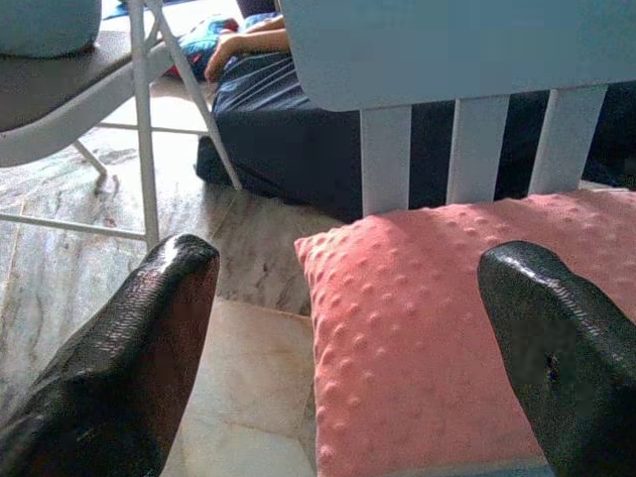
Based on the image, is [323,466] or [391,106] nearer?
[323,466]

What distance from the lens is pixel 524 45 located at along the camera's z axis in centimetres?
33.9

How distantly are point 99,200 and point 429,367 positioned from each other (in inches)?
36.47

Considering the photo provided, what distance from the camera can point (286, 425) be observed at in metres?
0.624

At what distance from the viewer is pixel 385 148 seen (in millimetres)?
386

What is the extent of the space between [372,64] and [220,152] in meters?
0.575

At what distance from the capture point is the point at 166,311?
0.230 feet

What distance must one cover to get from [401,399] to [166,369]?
0.813 ft

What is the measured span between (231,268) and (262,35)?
55.1 centimetres

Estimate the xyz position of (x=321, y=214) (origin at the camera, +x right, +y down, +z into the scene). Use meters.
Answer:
(0.007, -0.052, 0.898)

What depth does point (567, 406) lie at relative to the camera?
68 mm

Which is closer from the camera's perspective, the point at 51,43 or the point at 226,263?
the point at 51,43

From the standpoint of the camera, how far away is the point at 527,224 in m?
0.361

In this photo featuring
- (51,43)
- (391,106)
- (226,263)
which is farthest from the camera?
(226,263)

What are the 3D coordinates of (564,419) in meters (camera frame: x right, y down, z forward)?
(0.042, 0.030, 0.068)

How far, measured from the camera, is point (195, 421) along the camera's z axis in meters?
0.639

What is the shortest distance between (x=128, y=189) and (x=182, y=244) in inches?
39.64

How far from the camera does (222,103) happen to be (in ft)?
2.735

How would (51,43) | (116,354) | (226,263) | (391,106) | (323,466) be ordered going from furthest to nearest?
1. (226,263)
2. (51,43)
3. (391,106)
4. (323,466)
5. (116,354)

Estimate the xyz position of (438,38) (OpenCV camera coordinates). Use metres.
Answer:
(0.098, -0.162, 0.331)

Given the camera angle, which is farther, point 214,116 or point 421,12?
point 214,116

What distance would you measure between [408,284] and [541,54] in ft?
0.741

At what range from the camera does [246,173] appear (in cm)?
90.1
